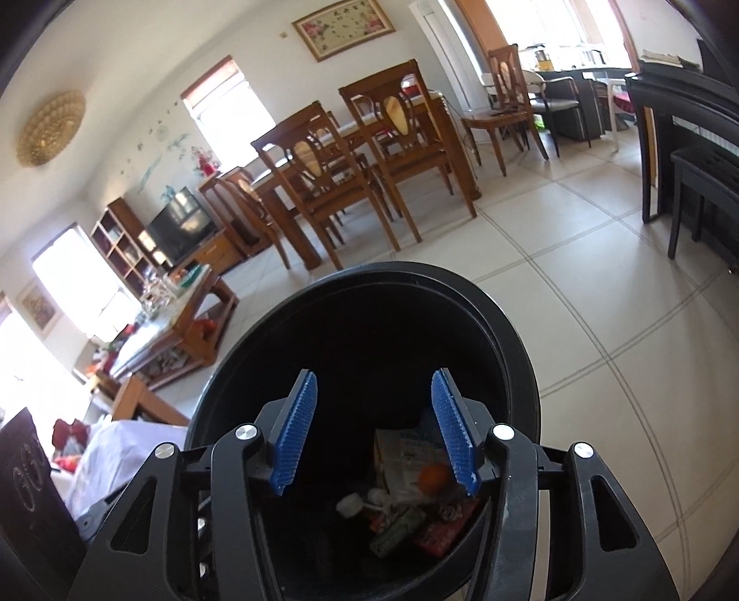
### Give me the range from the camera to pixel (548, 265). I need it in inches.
~42.7 inches

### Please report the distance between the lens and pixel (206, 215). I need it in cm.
~298.8 centimeters

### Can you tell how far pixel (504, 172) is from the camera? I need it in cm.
~183.8 centimeters

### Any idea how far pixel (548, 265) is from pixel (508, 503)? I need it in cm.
~130.4 centimeters

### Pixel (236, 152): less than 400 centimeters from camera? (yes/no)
yes

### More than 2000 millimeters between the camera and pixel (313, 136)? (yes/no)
no

